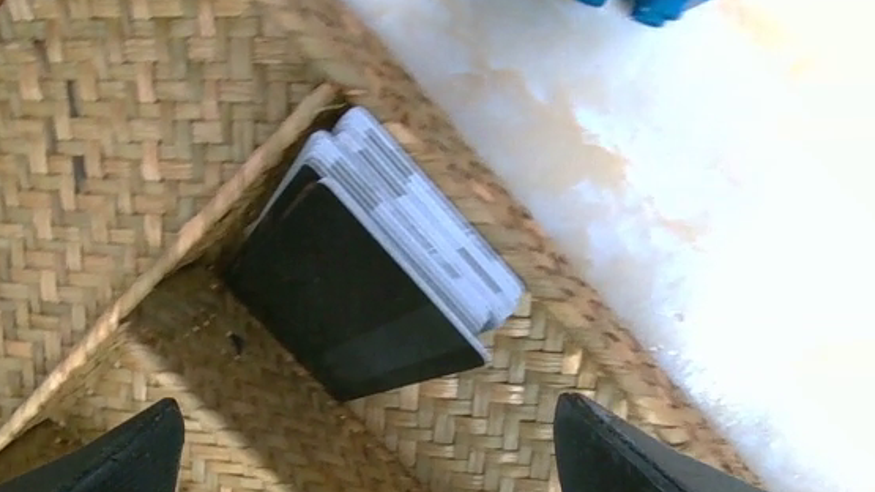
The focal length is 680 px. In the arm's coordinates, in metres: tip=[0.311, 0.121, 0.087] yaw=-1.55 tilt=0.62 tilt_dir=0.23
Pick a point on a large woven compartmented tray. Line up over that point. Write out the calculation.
Large woven compartmented tray: pixel (14, 306)
Going straight down, the gripper lands at: (391, 362)
Error right in the picture ≈ -0.138 m
Error up in the picture ≈ 0.000 m
Picture right, in the arm's axes = (cos(yaw), sin(yaw)) = (cos(-1.55), sin(-1.55)) = (0.021, -1.000)
Picture up, in the arm's axes = (-sin(yaw), cos(yaw)) = (1.000, 0.021)
Move = error right · picture right + error up · picture up = -0.138 · (0.021, -1.000) + 0.000 · (1.000, 0.021) = (-0.003, 0.138) m
Target = tip + move = (0.311, 0.121) + (-0.003, 0.138) = (0.308, 0.259) m
Length of the move = √((-0.003)² + 0.138²) = 0.138 m
Lined up before moving (within 0.02 m)? 0.138 ≥ 0.02, so no
